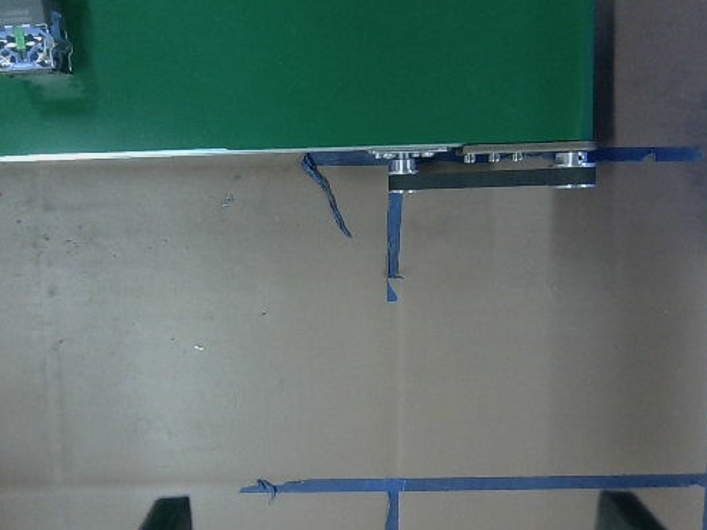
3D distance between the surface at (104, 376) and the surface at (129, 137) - 0.18 m
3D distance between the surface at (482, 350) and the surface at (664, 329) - 0.13 m
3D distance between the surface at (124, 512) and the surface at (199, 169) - 0.26 m
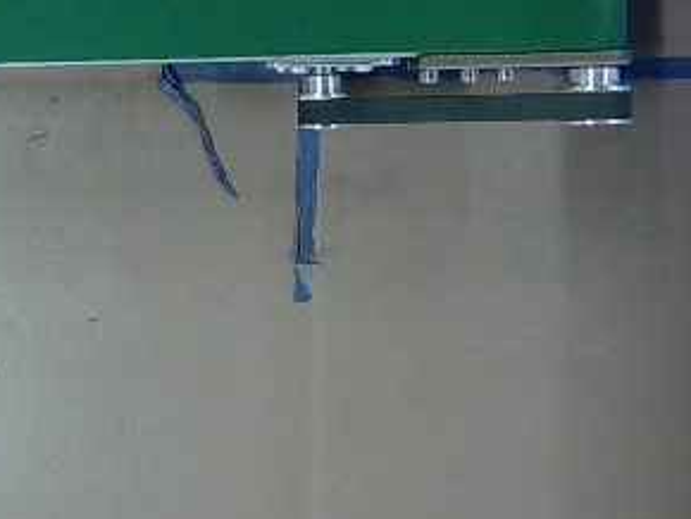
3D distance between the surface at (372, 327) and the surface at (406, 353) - 0.02 m
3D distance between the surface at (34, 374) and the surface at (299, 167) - 0.15 m
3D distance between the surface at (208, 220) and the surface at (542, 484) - 0.19 m
